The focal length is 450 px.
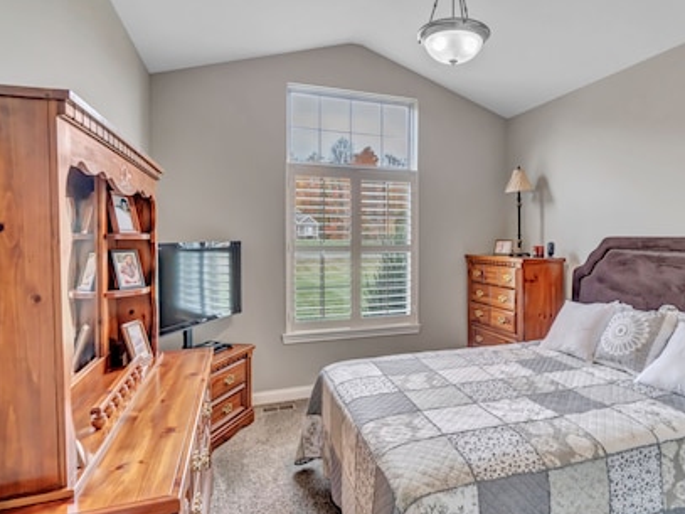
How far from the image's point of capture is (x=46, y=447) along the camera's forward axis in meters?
1.19

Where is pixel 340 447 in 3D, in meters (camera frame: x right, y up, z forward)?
(0.01, -0.90, 2.20)

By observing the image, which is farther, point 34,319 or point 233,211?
point 233,211

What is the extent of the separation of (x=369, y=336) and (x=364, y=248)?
0.80m

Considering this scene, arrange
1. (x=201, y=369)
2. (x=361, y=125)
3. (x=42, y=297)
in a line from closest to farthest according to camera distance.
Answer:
(x=42, y=297) < (x=201, y=369) < (x=361, y=125)

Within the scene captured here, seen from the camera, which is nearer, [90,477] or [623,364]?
[90,477]

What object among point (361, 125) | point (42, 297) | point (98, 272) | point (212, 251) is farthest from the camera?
point (361, 125)

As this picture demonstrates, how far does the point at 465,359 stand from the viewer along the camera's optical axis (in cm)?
273

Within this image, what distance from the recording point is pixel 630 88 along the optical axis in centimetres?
293

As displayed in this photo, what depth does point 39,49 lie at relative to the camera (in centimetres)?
173

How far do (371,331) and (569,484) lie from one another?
2679 millimetres

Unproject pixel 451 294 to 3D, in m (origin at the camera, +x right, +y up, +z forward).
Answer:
(1.10, -0.36, 4.34)

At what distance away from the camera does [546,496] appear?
1507 mm

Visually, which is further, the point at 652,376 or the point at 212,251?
the point at 212,251

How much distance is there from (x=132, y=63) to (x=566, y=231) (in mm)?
3413

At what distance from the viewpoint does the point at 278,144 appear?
153 inches

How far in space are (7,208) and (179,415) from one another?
37.6 inches

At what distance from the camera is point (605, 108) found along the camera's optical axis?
317 cm

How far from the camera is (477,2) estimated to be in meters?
2.72

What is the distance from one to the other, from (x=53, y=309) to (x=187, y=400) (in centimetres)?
91

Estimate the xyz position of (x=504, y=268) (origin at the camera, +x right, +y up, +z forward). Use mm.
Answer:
(1421, -102, 3743)

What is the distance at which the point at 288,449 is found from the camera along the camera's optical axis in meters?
3.11

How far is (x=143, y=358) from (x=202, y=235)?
66.2 inches
